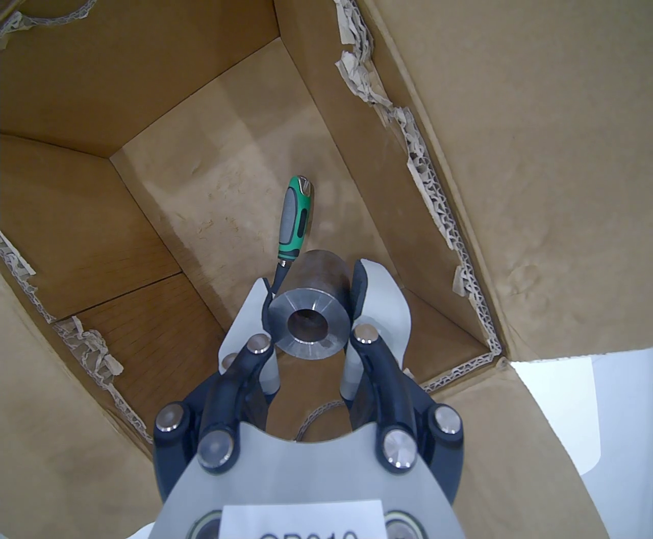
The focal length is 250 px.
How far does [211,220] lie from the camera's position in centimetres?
26.8

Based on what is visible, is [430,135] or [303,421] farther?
[303,421]

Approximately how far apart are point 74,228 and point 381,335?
23.7cm

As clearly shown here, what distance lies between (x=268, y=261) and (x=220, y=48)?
0.665 ft

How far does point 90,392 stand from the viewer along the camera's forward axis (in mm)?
147

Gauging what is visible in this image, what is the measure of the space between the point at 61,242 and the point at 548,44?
0.942 ft

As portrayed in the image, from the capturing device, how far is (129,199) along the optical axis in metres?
0.251

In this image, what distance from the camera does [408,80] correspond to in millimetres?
101

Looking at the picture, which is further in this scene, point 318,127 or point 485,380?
point 318,127

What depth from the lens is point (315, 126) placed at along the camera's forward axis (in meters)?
0.248

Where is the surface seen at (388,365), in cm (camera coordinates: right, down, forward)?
(2.2, 3.2, 8.0)

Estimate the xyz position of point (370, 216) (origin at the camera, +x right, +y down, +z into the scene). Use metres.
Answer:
(0.054, -0.054, 0.271)

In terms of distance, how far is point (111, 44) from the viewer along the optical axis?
142mm

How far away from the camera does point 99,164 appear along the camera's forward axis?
232 mm

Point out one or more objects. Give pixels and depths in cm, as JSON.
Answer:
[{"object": "screwdriver", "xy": [294, 219], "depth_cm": 24.4}, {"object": "metal cylinder", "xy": [311, 312], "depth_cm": 11.2}]

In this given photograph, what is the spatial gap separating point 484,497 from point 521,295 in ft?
0.363

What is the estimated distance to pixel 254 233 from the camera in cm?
27.4

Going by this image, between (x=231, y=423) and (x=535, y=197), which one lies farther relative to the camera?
(x=535, y=197)
